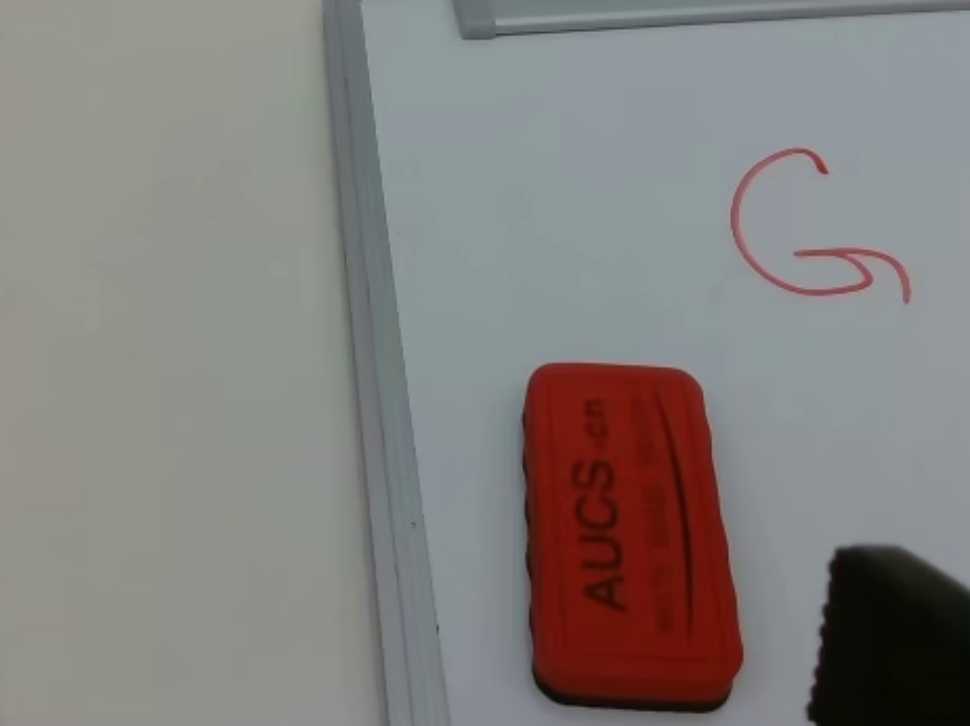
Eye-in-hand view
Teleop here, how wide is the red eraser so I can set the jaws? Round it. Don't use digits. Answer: Six centimetres
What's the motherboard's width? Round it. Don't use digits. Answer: Motherboard not found
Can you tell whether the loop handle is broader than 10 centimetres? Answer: Loop handle not visible
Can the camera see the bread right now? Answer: No
